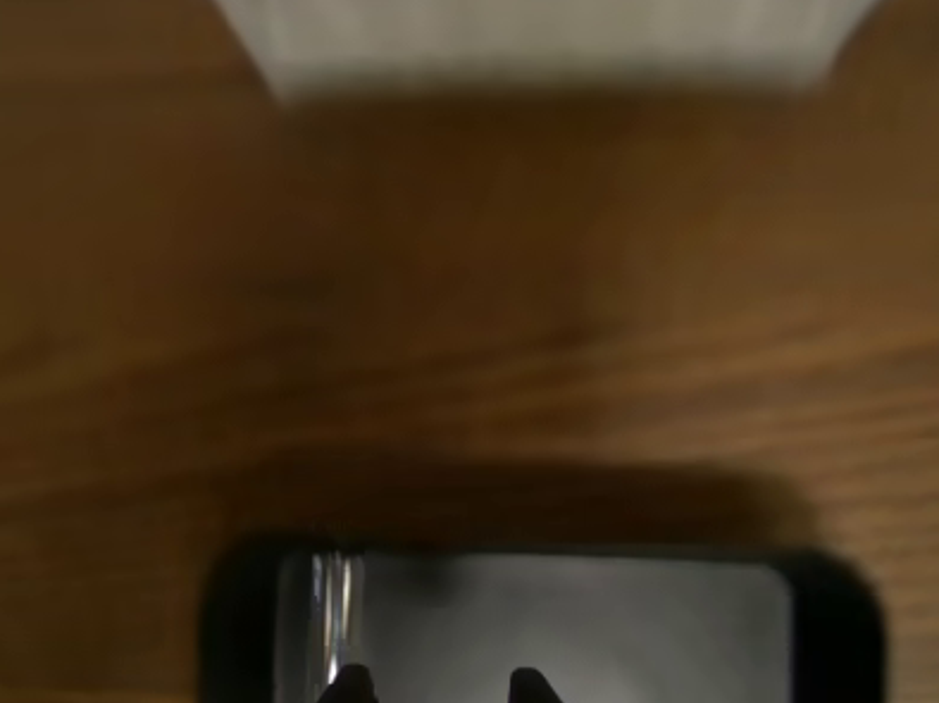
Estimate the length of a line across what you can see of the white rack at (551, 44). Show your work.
True span ≈ 18.2 cm
Edges: (246, 50), (840, 50)
Span in pixels = 840 − 246 = 594 px
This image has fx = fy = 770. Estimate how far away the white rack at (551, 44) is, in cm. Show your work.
Depth = focal length × true span ÷ span in pixels = 770 × 18.2 ÷ 594 = 23.6 cm
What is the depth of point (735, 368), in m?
0.249
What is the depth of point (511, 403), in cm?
25.3
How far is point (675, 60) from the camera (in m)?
0.241
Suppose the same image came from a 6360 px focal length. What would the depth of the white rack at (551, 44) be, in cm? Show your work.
Depth = focal length × true span ÷ span in pixels = 6360 × 18.2 ÷ 594 = 194.9 cm
